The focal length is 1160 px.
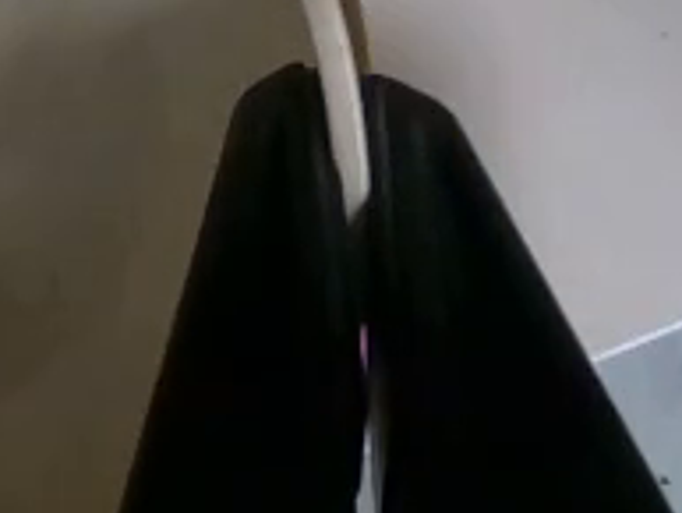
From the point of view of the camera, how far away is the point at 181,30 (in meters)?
0.169

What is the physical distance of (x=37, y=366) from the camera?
18.8 cm

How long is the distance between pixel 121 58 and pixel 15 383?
5.6cm

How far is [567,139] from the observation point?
21.4 cm

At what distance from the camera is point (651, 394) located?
2.021 ft

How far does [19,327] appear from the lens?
190mm

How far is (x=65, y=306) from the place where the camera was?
0.616 feet

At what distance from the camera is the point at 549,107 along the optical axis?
0.704 feet

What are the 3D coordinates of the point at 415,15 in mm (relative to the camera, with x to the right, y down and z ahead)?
(14, -46, 219)

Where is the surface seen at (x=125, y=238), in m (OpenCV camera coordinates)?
(-0.034, -0.003, 0.181)

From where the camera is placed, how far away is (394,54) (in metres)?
0.220

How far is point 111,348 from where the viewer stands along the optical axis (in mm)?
181

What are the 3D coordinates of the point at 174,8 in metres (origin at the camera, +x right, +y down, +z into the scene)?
(-0.025, -0.037, 0.169)
